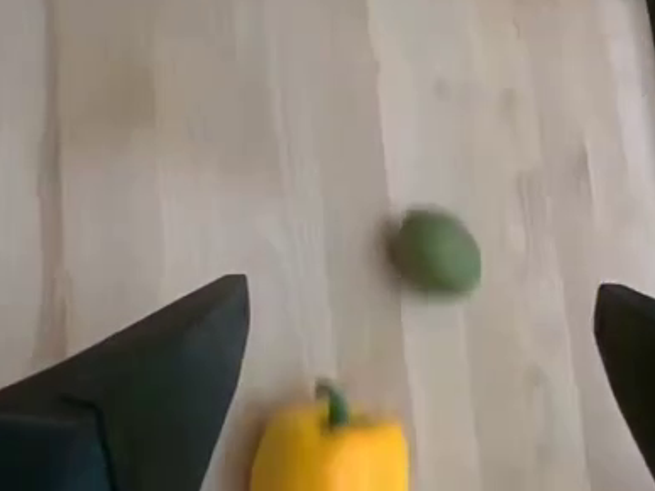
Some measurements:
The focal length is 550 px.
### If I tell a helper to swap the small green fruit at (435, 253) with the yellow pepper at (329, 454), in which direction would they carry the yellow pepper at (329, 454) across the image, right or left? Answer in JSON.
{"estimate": "right"}

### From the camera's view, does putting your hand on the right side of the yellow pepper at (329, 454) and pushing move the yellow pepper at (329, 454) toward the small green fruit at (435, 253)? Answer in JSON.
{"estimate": "no"}

